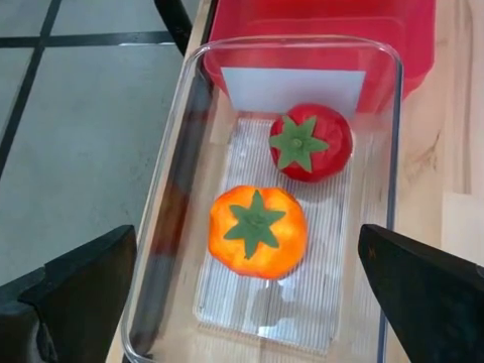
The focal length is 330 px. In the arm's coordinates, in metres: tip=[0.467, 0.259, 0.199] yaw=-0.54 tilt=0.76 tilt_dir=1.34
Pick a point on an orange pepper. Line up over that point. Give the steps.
Orange pepper: at (256, 231)
Where the gripper would land: (292, 283)
Error right in the image ≈ -0.019 m
Error up in the image ≈ 0.033 m
Image right, in the arm's axes = (cos(yaw), sin(yaw)) = (cos(-0.54), sin(-0.54)) = (0.858, -0.514)
Image up, in the arm's axes = (-sin(yaw), cos(yaw)) = (0.514, 0.858)
Move = error right × image right + error up × image up = -0.019 × (0.858, -0.514) + 0.033 × (0.514, 0.858) = (0.001, 0.038) m
Target = tip + move = (0.467, 0.259) + (0.001, 0.038) = (0.468, 0.297) m
Length of the move = √(0.001² + 0.038²) = 0.038 m
Lined up already (within 0.02 m)? 0.038 ≥ 0.02, so no
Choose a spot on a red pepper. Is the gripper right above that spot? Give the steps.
Red pepper: at (310, 141)
Where the gripper would land: (292, 283)
Error right in the image ≈ 0.026 m
Error up in the image ≈ 0.098 m
Image right, in the arm's axes = (cos(yaw), sin(yaw)) = (cos(-0.54), sin(-0.54)) = (0.858, -0.514)
Image up, in the arm's axes = (-sin(yaw), cos(yaw)) = (0.514, 0.858)
Move = error right × image right + error up × image up = 0.026 × (0.858, -0.514) + 0.098 × (0.514, 0.858) = (0.073, 0.071) m
Target = tip + move = (0.467, 0.259) + (0.073, 0.071) = (0.540, 0.330) m
Length of the move = √(0.073² + 0.071²) = 0.102 m
Lined up (within 0.02 m)? 0.102 ≥ 0.02, so no
